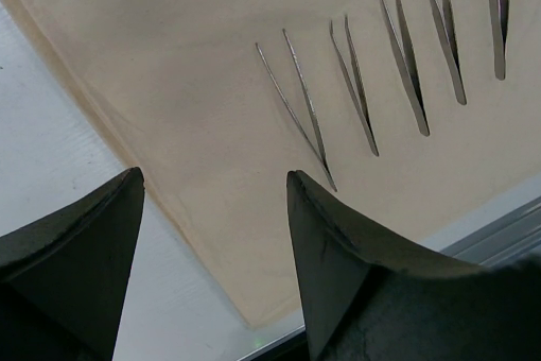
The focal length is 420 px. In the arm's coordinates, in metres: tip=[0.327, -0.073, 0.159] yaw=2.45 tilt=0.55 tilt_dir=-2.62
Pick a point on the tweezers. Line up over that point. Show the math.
Tweezers: at (320, 154)
Where the gripper would land: (181, 78)
Offset right in the picture ≈ 0.107 m
Offset up in the picture ≈ -0.067 m
Picture right, in the arm's axes = (cos(yaw), sin(yaw)) = (cos(2.45), sin(2.45)) = (-0.770, 0.638)
Picture up, in the arm's axes = (-sin(yaw), cos(yaw)) = (-0.638, -0.770)
Move = offset right * picture right + offset up * picture up = 0.107 * (-0.770, 0.638) + (-0.067) * (-0.638, -0.770) = (-0.040, 0.120) m
Target = tip + move = (0.327, -0.073) + (-0.040, 0.120) = (0.287, 0.047) m
Distance to move = sqrt((-0.040)^2 + 0.120^2) = 0.126 m
Already lined up (within 0.02 m)? 0.126 >= 0.02, so no
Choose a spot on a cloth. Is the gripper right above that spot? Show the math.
Cloth: at (145, 27)
Where the gripper would land: (181, 78)
Offset right in the picture ≈ -0.021 m
Offset up in the picture ≈ 0.035 m
Picture right, in the arm's axes = (cos(yaw), sin(yaw)) = (cos(2.45), sin(2.45)) = (-0.770, 0.638)
Picture up, in the arm's axes = (-sin(yaw), cos(yaw)) = (-0.638, -0.770)
Move = offset right * picture right + offset up * picture up = -0.021 * (-0.770, 0.638) + 0.035 * (-0.638, -0.770) = (-0.006, -0.040) m
Target = tip + move = (0.327, -0.073) + (-0.006, -0.040) = (0.321, -0.113) m
Distance to move = sqrt((-0.006)^2 + (-0.040)^2) = 0.040 m
Lined up (within 0.02 m)? 0.040 >= 0.02, so no
